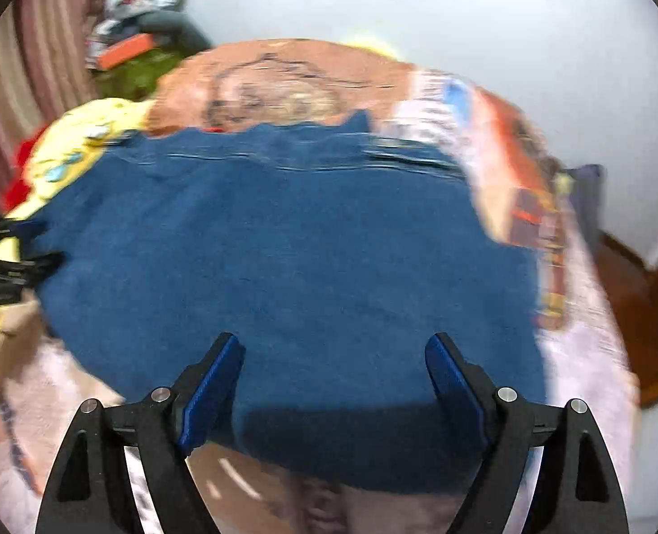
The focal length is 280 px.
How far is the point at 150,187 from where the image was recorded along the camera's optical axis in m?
0.200

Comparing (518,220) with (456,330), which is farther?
(518,220)

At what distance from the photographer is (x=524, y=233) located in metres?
0.268

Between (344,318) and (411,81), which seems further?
(411,81)

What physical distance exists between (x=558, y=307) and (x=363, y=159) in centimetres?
24.2

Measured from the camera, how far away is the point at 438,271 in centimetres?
14.8

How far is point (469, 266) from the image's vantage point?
15.0cm

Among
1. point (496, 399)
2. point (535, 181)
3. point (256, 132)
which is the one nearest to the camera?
point (496, 399)

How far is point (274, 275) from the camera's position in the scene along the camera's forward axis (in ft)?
0.481

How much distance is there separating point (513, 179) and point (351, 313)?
33.5 cm

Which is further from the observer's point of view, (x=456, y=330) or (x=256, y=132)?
(x=256, y=132)

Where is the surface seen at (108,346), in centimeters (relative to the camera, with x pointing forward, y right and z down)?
(12.4, -13.5, 4.9)

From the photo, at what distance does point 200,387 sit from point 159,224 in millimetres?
147

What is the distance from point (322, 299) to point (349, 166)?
117 millimetres

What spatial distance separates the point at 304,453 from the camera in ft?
0.316

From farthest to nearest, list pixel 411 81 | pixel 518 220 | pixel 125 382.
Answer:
1. pixel 411 81
2. pixel 518 220
3. pixel 125 382

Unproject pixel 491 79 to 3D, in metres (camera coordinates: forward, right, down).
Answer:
(0.808, 0.680, -0.786)

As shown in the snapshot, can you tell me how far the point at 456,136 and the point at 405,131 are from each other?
0.072 meters

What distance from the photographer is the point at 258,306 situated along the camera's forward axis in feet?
0.449

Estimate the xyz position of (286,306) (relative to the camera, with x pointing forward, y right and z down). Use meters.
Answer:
(0.136, -0.021, 0.020)

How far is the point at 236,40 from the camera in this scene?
1019 millimetres

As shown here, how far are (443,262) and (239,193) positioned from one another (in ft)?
0.475

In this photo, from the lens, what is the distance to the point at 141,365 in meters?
0.119
